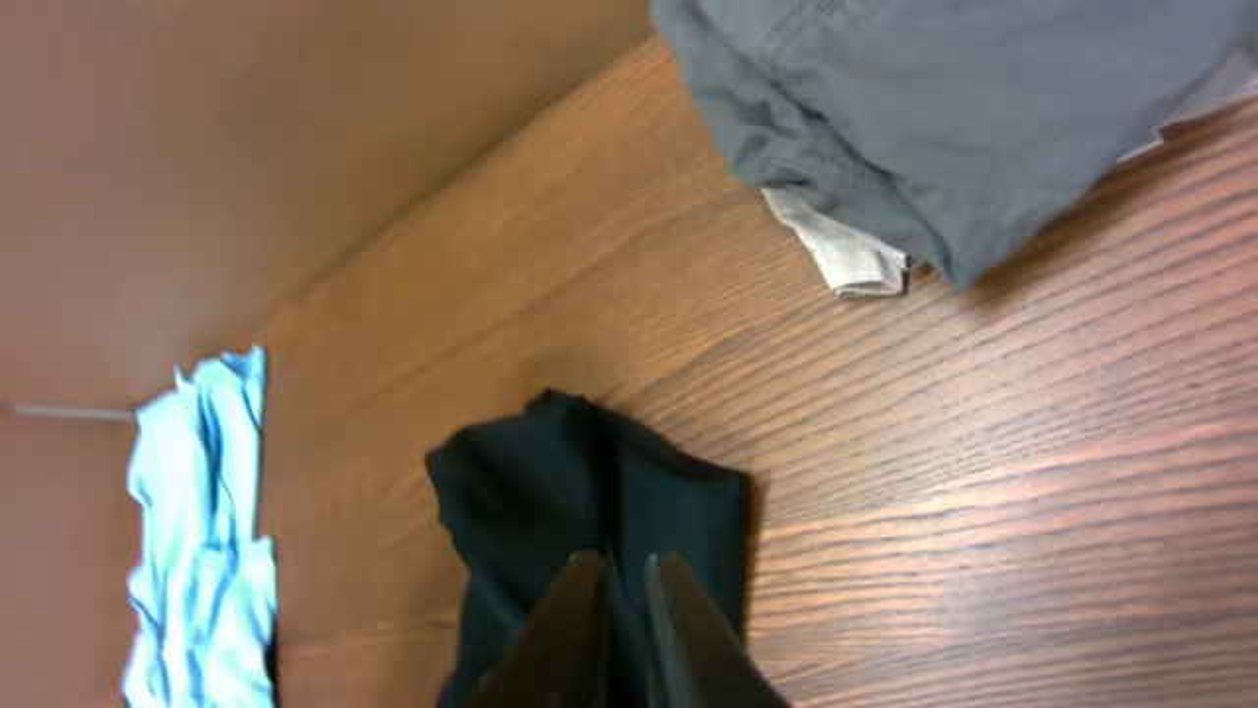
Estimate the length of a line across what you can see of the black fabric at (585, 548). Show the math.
Physical size ≈ 17.9 cm
Edge pixels: (457, 550), (746, 547)
Size in pixels = sqrt((746 - 457)^2 + (550 - 547)^2) = 289 px
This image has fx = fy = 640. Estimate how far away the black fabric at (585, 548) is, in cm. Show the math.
Distance = focal length * physical size / size in pixels = 640 * 17.9 / 289 = 39.6 cm
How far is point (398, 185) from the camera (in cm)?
60.3
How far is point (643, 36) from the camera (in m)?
0.499
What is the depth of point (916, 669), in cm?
31.5
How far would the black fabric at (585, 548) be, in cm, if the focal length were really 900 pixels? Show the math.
Distance = focal length * physical size / size in pixels = 900 * 17.9 / 289 = 55.7 cm
